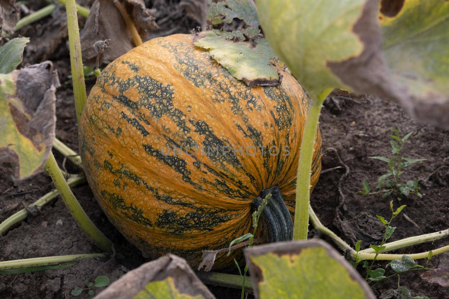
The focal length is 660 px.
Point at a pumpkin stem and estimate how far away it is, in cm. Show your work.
Pixel: (275, 216)
Opposite edges: (266, 189), (283, 240)
Span in the image = sqrt((283 - 266)^2 + (240 - 189)^2) = 54 px
Actual span ≈ 6.3 cm
Distance from the camera = focal length * actual span / span in the image = 660 * 6.3 / 54 = 77.0 cm
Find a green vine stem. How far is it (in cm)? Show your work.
Pixel: (306, 167)
Opposite edges: (297, 239), (325, 89)
Span in the image = sqrt((325 - 297)^2 + (239 - 89)^2) = 153 px
Actual span ≈ 14.5 cm
Distance from the camera = focal length * actual span / span in the image = 660 * 14.5 / 153 = 62.5 cm
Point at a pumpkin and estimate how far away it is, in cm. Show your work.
Pixel: (188, 148)
Opposite edges: (80, 120), (316, 181)
Span in the image = sqrt((316 - 80)^2 + (181 - 120)^2) = 244 px
Actual span ≈ 27.7 cm
Distance from the camera = focal length * actual span / span in the image = 660 * 27.7 / 244 = 74.9 cm
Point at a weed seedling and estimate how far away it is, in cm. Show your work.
Pixel: (394, 172)
Opposite edges: (388, 196), (410, 132)
Span in the image = sqrt((410 - 388)^2 + (196 - 132)^2) = 68 px
Actual span ≈ 9.0 cm
Distance from the camera = focal length * actual span / span in the image = 660 * 9.0 / 68 = 87.4 cm
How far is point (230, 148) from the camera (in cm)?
74.0
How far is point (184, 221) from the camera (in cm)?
75.0
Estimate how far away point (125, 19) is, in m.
0.935
